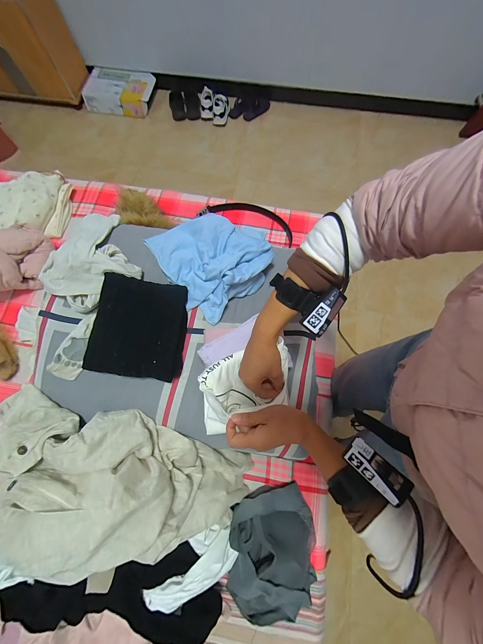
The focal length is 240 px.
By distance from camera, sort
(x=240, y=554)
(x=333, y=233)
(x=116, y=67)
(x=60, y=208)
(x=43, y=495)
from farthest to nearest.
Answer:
(x=116, y=67)
(x=60, y=208)
(x=240, y=554)
(x=43, y=495)
(x=333, y=233)

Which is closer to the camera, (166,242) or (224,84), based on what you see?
(166,242)

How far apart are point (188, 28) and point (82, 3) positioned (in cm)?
53.9

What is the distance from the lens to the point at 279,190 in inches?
56.55

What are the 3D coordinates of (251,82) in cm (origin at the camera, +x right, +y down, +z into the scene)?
(6.3, -143.3, 143.0)

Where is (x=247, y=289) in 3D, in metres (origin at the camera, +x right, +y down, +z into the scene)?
(0.014, -0.074, 0.537)

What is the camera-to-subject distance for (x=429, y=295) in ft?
4.158

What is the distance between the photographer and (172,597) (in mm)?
507

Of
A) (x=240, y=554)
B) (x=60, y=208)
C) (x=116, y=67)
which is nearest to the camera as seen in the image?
(x=240, y=554)

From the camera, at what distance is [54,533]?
362mm

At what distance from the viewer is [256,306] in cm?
56.1

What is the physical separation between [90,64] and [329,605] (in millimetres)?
3062

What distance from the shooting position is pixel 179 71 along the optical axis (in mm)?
1399

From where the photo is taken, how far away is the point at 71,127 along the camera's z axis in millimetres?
1463

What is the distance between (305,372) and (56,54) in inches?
82.74

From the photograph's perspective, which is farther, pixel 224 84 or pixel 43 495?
pixel 224 84

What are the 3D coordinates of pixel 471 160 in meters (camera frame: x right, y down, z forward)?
(0.186, -0.131, 0.193)

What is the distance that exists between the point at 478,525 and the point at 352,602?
1.387 meters

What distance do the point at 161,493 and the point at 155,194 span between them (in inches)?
36.58

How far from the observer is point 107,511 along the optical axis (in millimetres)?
380

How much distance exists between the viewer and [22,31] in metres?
1.153

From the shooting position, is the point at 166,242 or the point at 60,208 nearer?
the point at 166,242

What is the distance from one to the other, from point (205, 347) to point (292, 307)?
20.5cm
